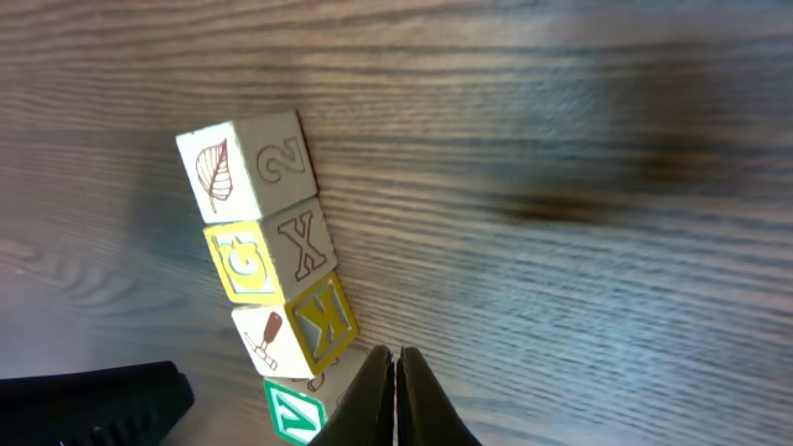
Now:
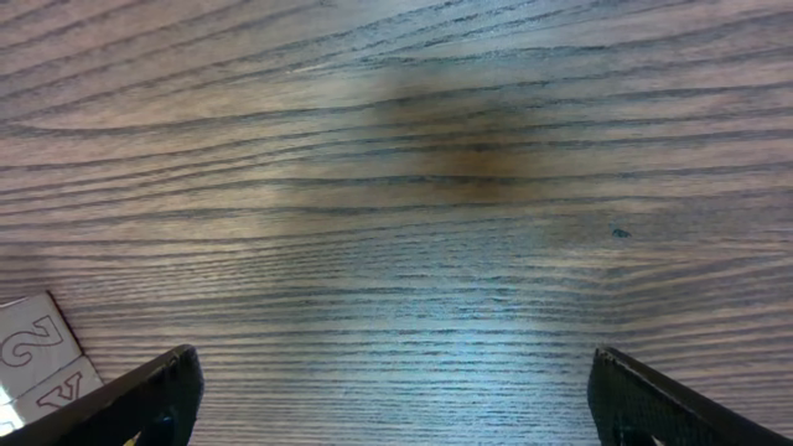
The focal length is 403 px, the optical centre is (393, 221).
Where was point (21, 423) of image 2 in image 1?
[268, 245]
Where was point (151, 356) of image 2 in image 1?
[397, 208]
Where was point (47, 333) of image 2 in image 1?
[294, 157]
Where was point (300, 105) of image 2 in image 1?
out of view
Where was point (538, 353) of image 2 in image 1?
out of view
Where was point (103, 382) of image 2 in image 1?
[330, 229]
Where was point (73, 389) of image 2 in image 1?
[305, 227]
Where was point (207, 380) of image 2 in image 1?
[460, 252]
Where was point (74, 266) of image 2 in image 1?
[332, 82]
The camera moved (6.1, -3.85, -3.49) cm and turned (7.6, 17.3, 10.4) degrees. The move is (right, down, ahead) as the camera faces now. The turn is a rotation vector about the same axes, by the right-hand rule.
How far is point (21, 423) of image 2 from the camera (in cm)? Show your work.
In image 1: (268, 245)
Lens distortion: small
Without the rotation = (268, 245) rotated by (-7.6, -17.3, -10.4) degrees = (125, 347)
Disparity in x = 125 - 21 = 104 px
Pixels from centre = 125 - 393 = -268 px
Depth = (focal length × move right - pixels from centre × move ahead) / disparity = (403 × 6.1 - (-268) × (-3.49)) / 104 = (2458.3 - 935.32) / 104 = 1522.98 / 104 = 14.6 cm
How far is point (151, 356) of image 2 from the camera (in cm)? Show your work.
In image 1: (397, 208)
Lens distortion: small
Without the rotation = (397, 208) rotated by (-7.6, -17.3, -10.4) degrees = (275, 273)
Disparity in x = 275 - 151 = 124 px
Pixels from centre = 275 - 393 = -118 px
Depth = (focal length × move right - pixels from centre × move ahead) / disparity = (403 × 6.1 - (-118) × (-3.49)) / 124 = (2458.3 - 411.82) / 124 = 2046.48 / 124 = 16.5 cm
